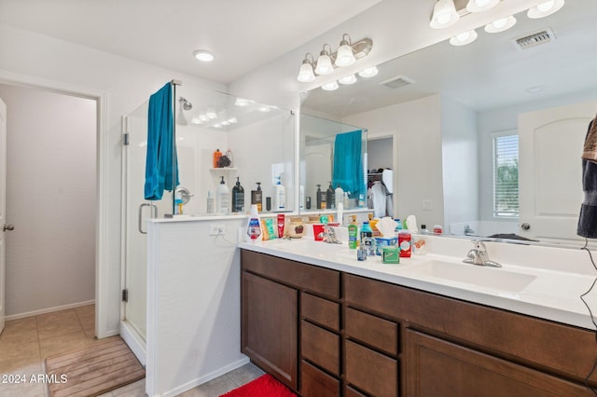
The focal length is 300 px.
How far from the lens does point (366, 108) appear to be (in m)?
1.92

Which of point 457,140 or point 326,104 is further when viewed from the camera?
point 326,104

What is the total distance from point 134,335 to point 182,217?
3.82 ft

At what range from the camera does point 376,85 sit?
1.88 m

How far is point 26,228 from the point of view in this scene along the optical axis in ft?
9.55

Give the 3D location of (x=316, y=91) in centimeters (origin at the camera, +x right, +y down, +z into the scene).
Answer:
(14, -81, 228)

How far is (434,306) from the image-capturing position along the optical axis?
1.06 meters

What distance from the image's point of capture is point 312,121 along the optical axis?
2350 millimetres

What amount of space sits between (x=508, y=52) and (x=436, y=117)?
407 mm

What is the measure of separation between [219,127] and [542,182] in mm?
2501

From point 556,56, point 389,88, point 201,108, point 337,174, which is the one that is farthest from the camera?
point 201,108

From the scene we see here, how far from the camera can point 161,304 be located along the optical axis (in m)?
1.72

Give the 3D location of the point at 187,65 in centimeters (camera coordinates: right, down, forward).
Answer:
(-102, -122, 275)

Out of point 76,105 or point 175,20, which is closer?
point 175,20

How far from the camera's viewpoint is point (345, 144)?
2.09m

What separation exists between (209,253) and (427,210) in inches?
52.3

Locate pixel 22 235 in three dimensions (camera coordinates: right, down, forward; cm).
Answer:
(-266, 36, 289)

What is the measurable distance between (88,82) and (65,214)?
150 cm

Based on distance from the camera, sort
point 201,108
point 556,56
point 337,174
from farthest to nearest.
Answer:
point 201,108
point 337,174
point 556,56

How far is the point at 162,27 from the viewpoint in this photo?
83.8 inches

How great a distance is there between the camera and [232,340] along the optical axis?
2.01m

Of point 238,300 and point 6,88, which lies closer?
point 238,300

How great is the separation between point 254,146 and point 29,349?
2.35m
